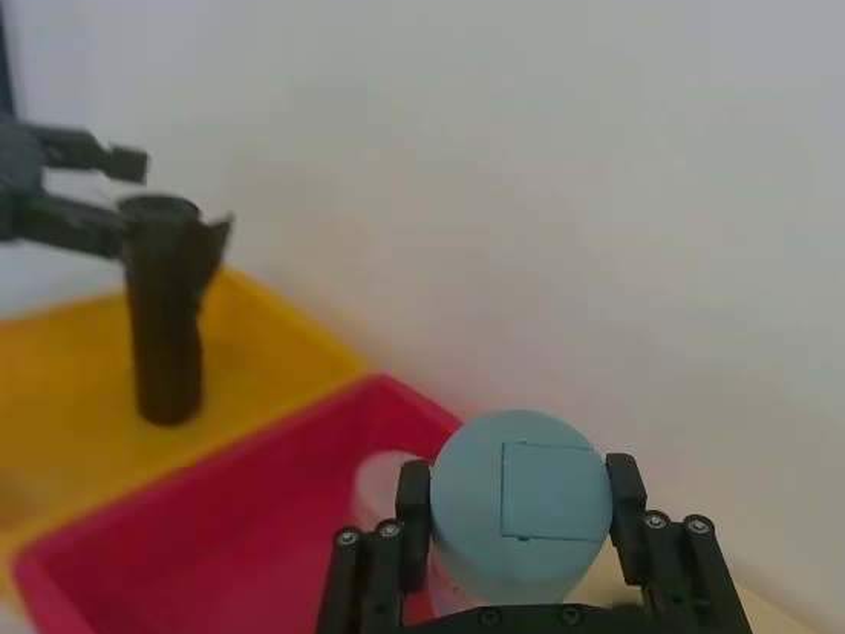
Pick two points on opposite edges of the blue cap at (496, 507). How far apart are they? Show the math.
Actual size ≈ 4.6 cm
Edges: (433, 511), (612, 502)
Size in pixels = √((612 - 433)² + (511 - 502)²) = 179 px
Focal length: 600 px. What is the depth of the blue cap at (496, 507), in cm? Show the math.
Depth = focal length × actual size / size in pixels = 600 × 4.6 / 179 = 15.4 cm
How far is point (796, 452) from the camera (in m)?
0.338
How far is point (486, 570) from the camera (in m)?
0.146
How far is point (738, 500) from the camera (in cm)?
37.1
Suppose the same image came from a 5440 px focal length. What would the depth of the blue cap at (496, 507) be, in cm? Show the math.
Depth = focal length × actual size / size in pixels = 5440 × 4.6 / 179 = 139.8 cm
